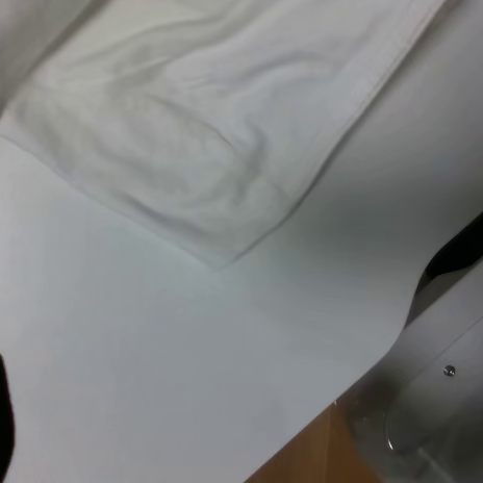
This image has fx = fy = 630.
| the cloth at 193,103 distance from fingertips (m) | 0.21 |
